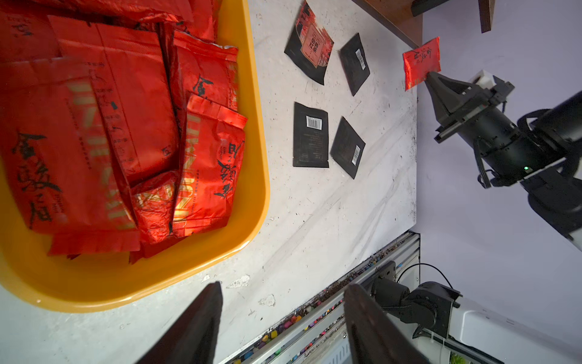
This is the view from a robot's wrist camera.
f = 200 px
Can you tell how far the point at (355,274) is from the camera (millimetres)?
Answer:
About 435 millimetres.
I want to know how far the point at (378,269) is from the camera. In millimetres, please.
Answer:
About 497 millimetres.
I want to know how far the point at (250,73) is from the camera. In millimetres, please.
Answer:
About 180 millimetres.
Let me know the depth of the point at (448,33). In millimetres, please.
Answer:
About 570 millimetres.
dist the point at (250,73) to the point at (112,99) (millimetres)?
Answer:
About 102 millimetres.
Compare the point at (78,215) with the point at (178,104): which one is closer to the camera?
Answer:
The point at (78,215).
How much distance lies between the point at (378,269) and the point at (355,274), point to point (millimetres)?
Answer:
About 100 millimetres.
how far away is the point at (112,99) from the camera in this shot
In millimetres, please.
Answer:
About 131 millimetres.
